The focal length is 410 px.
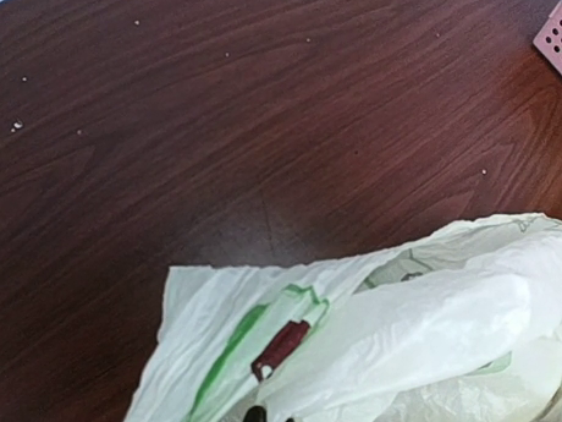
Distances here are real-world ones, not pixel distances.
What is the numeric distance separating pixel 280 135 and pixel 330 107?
2.02 inches

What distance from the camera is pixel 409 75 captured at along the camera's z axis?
351 millimetres

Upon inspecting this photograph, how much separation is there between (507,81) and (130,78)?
14.57 inches

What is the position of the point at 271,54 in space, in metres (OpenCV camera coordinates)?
(-0.007, -0.132, 0.332)

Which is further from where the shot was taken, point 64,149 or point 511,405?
point 64,149

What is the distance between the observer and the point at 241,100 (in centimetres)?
30.7

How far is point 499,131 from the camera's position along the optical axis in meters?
0.346

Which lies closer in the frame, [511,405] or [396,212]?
[511,405]

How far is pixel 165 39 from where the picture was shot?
1.053 ft

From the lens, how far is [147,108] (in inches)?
11.46

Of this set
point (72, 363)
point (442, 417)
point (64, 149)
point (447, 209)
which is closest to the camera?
point (442, 417)

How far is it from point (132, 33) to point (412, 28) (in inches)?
10.72

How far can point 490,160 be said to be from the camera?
0.329 meters

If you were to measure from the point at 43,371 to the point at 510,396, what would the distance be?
27.7 centimetres

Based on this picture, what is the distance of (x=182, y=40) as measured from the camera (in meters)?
0.323

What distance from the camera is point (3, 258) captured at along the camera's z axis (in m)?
0.230

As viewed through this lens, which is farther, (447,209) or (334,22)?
(334,22)

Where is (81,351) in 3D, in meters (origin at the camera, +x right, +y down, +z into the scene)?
(-0.121, 0.085, 0.219)

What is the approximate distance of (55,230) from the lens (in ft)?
0.803

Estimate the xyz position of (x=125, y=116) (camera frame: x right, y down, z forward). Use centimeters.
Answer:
(-11.5, -7.0, 28.6)

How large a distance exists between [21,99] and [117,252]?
159 mm

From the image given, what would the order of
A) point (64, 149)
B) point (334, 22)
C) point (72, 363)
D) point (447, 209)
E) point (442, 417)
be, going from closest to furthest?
point (442, 417)
point (72, 363)
point (64, 149)
point (447, 209)
point (334, 22)

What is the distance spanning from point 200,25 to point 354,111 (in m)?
0.155
